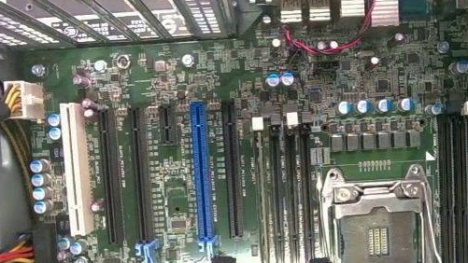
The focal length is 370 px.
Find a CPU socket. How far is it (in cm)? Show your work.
Location: (376, 225)
Endpoints: (320, 236), (434, 231)
Size in pixels = sqrt((434 - 320)^2 + (236 - 231)^2) = 114 px
True size ≈ 7.6 cm
Depth = focal length * true size / size in pixels = 370 * 7.6 / 114 = 24.7 cm
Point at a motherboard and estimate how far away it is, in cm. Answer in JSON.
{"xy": [269, 155], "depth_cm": 24.6}
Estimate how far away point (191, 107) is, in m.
0.23
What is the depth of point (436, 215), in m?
0.25
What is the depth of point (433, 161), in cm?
24.8
